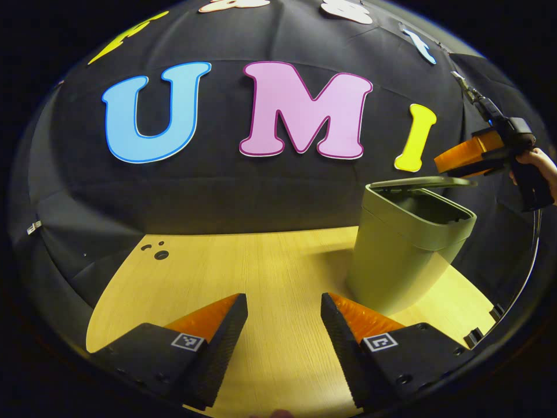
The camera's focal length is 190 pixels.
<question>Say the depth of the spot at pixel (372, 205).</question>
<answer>about 31.6 centimetres</answer>
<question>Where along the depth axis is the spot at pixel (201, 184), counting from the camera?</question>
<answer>about 47.2 centimetres</answer>
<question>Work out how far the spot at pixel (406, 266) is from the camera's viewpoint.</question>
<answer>about 22.6 centimetres</answer>
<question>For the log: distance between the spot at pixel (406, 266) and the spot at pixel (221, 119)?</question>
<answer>about 50.8 centimetres</answer>
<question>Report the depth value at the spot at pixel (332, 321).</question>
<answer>about 10.0 centimetres</answer>
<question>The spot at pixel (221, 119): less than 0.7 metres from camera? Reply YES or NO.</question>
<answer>YES</answer>
